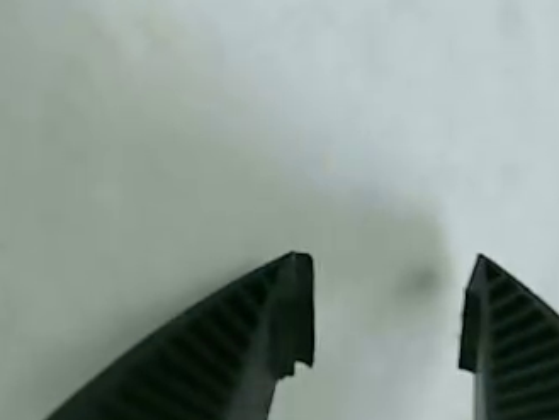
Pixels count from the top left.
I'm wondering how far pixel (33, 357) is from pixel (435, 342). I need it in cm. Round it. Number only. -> 7
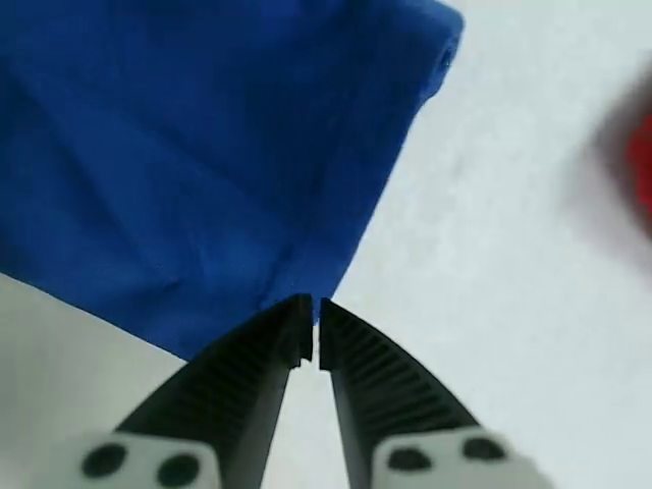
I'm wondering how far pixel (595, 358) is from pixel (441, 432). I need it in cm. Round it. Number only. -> 14
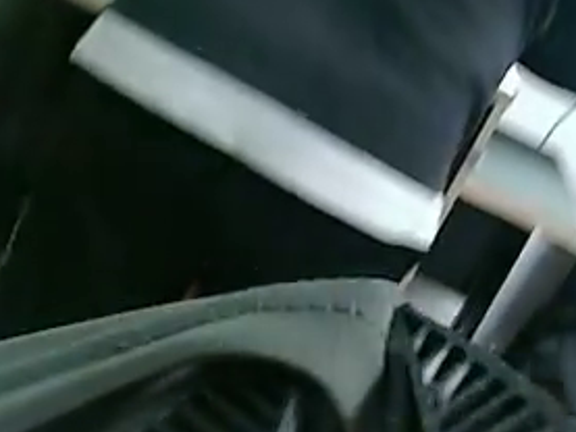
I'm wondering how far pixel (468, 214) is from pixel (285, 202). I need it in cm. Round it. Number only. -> 122
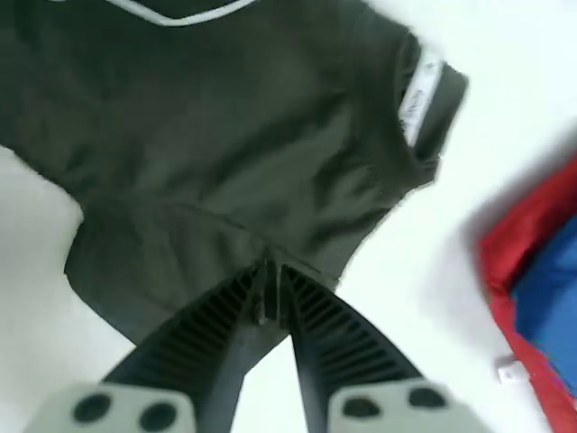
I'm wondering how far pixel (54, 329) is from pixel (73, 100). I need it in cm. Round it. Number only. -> 12
